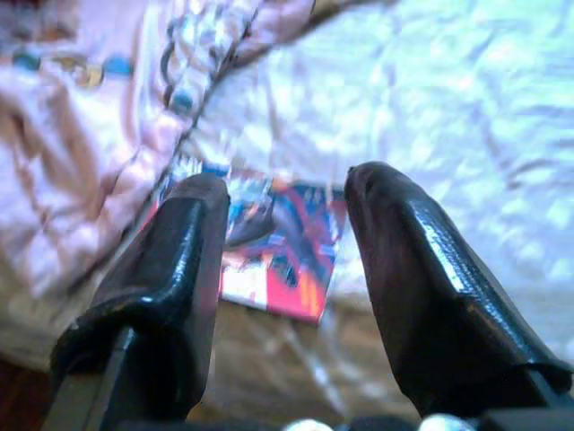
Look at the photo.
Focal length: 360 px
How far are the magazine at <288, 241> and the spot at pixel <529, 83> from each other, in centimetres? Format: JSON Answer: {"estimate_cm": 42.2}
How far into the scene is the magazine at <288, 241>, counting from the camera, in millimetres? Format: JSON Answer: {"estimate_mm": 367}
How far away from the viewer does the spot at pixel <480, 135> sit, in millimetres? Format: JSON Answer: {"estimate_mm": 453}
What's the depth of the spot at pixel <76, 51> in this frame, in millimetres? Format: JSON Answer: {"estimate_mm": 482}
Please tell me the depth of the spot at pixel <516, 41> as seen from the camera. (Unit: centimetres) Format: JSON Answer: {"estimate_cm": 55.7}
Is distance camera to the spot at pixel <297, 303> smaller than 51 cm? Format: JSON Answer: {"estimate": true}
